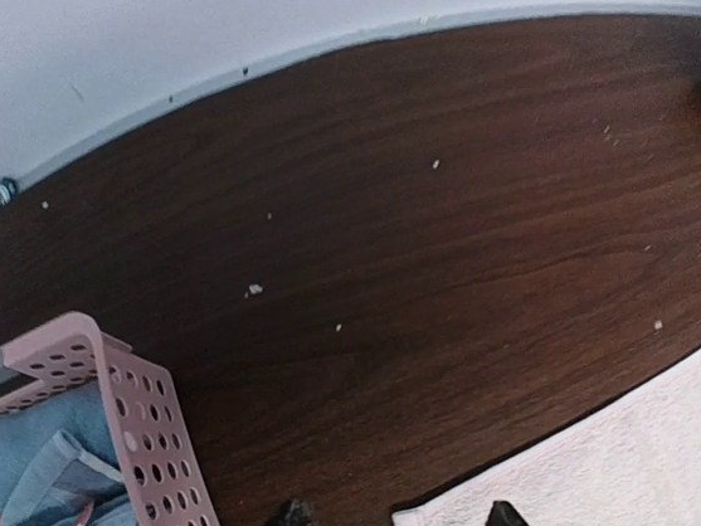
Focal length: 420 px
Which way should the towel at x=655, y=496 slide to reach the farther side edge of the photo, left or right?
left

If this image were projected onto a see-through screen, is the towel at x=655, y=496 on the left or right for viewers on the projector's side?
right

